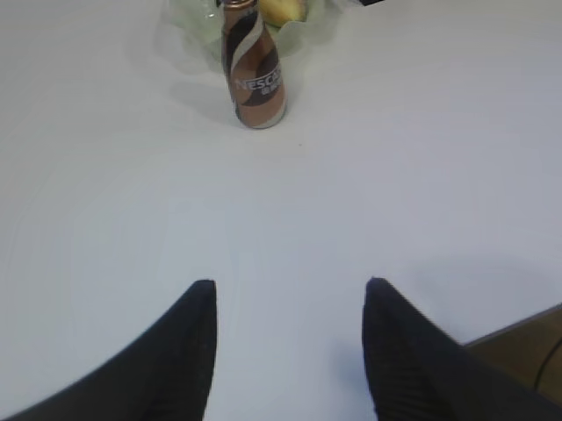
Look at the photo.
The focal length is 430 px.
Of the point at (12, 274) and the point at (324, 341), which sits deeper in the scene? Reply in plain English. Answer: The point at (12, 274) sits farther back.
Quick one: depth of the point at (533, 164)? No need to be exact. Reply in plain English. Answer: 398 millimetres, roughly.
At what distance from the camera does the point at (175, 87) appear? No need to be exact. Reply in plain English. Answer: Close to 527 millimetres.
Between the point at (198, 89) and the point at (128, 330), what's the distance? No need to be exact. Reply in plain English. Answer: It comes to 292 millimetres.
